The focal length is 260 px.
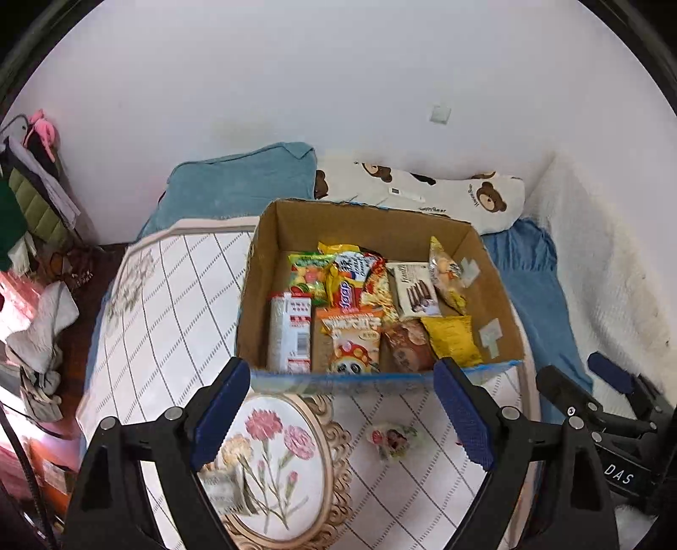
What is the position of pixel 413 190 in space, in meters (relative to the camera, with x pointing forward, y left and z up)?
(1.018, -0.304, 0.411)

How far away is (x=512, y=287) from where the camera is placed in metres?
0.863

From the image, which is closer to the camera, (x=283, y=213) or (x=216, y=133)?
(x=283, y=213)

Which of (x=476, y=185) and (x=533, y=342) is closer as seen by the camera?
(x=533, y=342)

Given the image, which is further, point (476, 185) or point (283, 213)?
point (476, 185)

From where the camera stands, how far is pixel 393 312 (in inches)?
13.39

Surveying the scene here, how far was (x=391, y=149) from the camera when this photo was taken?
98.7 cm

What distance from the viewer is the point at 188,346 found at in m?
0.294

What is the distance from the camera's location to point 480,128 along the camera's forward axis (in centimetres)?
86.0

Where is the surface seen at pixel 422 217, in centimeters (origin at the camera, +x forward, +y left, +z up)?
(36.0, -11.9, 10.3)

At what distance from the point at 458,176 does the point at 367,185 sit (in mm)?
480

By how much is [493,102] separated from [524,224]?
0.611 meters

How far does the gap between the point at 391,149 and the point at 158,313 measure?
3.418 ft

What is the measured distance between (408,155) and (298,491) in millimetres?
1180

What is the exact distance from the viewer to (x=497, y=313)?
0.996 feet

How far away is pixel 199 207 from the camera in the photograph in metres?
0.854

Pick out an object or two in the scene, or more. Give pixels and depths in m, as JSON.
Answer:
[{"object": "white wafer pack", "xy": [413, 290], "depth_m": 0.359}, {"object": "open cardboard box", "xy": [495, 292], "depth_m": 0.313}, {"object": "blue pillow", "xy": [241, 186], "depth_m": 0.899}, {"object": "bear-print pillow", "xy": [444, 191], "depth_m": 1.007}, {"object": "yellow bag", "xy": [453, 341], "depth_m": 0.316}, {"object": "small white floral packet", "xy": [392, 440], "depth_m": 0.275}]

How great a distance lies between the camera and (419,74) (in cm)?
70.2
